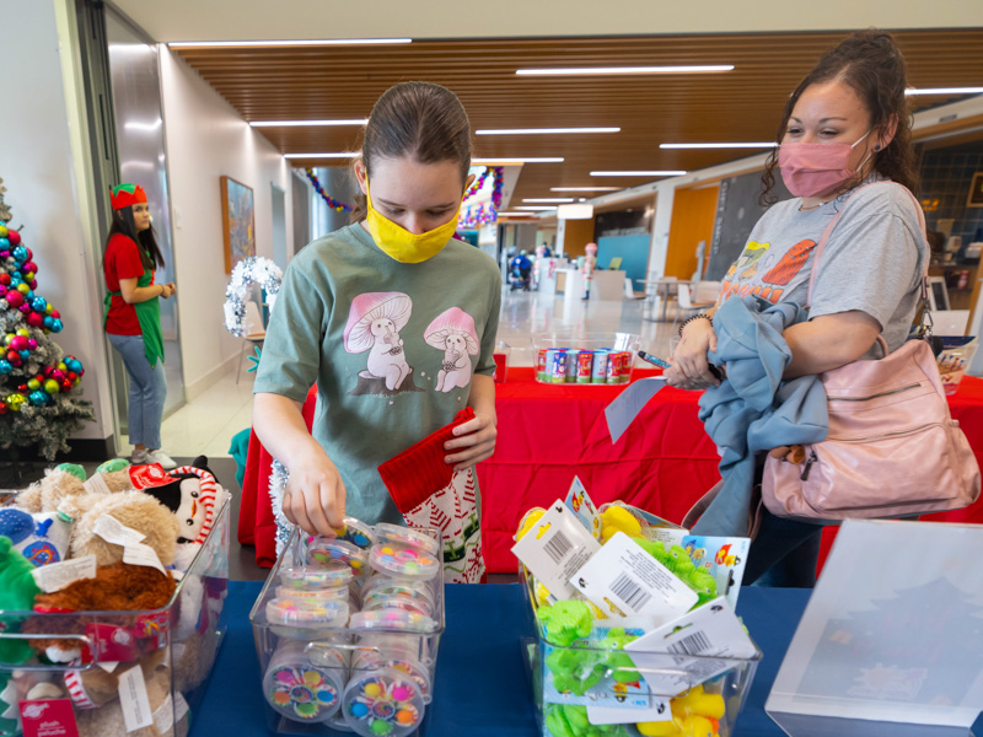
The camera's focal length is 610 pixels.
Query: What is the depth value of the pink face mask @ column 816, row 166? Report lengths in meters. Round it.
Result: 0.89m
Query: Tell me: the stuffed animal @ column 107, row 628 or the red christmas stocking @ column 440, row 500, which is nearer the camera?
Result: the stuffed animal
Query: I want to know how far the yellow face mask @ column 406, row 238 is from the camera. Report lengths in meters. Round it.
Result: 0.78m
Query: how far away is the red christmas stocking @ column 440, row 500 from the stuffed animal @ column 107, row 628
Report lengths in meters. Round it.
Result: 0.47m
